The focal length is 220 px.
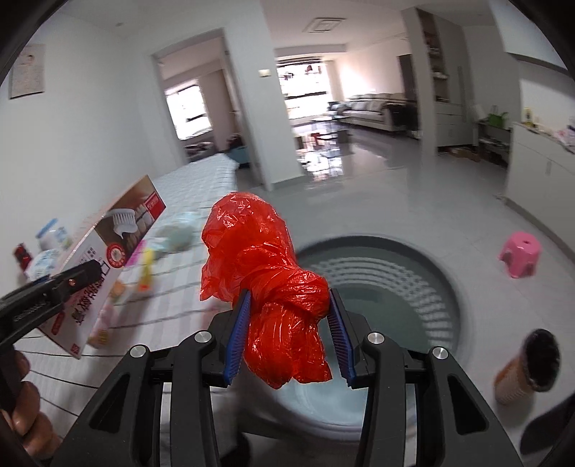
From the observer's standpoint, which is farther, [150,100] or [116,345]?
[150,100]

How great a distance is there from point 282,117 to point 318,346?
2.331m

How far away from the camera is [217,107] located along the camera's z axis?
4808 mm

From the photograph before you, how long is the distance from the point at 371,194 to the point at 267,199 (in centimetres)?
104.0

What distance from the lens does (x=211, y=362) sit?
0.214ft

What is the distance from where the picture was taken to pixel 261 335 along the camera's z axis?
0.098m

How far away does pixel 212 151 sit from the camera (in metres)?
4.157

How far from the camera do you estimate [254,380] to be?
6.63 inches

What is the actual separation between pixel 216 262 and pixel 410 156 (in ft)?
10.829

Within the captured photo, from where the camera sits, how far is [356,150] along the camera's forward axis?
10.377 ft

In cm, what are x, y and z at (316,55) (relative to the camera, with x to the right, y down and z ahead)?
(81.5, -550.1, 461.9)

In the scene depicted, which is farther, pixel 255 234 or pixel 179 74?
pixel 179 74

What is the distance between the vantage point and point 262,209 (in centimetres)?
15.0

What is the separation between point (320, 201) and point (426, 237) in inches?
39.43

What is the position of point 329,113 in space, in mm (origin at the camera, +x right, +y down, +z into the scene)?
(1163, -3769, 5453)

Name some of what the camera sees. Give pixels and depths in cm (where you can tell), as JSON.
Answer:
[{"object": "grey perforated basket", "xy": [424, 277], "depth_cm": 25.1}, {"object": "brown cup", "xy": [528, 370]}, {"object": "knotted red plastic bag", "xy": [259, 259], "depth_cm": 13.0}, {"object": "pink stool", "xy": [521, 253]}]

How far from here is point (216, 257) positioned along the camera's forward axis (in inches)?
5.55

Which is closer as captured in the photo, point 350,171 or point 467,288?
point 467,288
